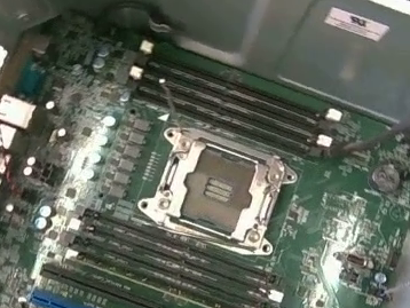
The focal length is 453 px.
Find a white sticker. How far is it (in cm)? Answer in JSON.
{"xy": [357, 25], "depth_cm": 23.3}
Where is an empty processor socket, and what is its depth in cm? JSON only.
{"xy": [214, 189], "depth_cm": 33.1}
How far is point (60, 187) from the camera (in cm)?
33.0
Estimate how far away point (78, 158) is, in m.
0.332
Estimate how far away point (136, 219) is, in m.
0.330
